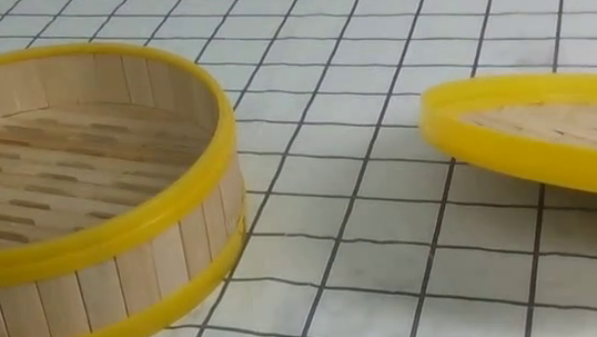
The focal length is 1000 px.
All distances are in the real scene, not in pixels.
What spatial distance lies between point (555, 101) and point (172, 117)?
21.0cm

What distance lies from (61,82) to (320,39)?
21.1cm

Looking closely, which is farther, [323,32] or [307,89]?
[323,32]

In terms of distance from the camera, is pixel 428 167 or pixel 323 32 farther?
pixel 323 32

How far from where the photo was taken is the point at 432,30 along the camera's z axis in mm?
729

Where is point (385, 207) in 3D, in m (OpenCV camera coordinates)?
(0.046, 0.021, 0.543)

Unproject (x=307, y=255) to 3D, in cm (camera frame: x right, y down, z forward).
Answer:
(0.5, 4.4, 51.2)

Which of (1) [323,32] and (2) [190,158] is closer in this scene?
(2) [190,158]

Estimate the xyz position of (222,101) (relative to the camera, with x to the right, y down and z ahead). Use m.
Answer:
(-0.039, -0.034, 0.515)

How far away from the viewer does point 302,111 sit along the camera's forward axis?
0.64m

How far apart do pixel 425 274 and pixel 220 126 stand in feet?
0.40

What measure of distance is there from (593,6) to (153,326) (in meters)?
0.43

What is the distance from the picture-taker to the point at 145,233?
0.44 metres

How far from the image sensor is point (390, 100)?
2.116ft

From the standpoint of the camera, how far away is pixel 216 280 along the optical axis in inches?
19.43

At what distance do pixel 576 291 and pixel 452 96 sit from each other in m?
0.13

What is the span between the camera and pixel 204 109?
1.767 ft

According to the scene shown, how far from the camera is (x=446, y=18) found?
29.38 inches

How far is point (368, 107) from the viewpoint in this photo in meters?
0.64

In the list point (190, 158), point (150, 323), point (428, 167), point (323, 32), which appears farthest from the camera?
point (323, 32)

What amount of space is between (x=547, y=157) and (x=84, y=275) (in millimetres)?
201

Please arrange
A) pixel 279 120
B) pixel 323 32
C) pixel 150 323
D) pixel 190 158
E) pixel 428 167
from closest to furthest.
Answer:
pixel 150 323 < pixel 190 158 < pixel 428 167 < pixel 279 120 < pixel 323 32

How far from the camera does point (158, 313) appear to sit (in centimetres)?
46.5
